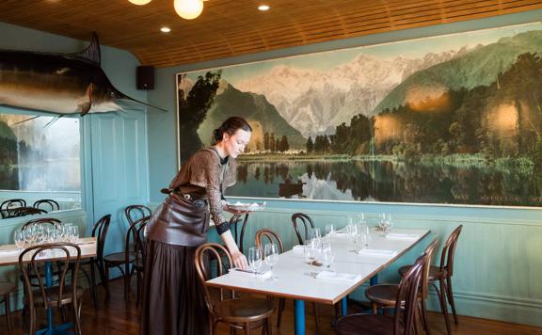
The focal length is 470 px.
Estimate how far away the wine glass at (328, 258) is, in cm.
317.0
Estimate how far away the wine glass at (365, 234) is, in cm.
397.5
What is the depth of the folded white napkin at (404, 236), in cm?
432.0
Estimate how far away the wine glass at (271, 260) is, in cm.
302.1
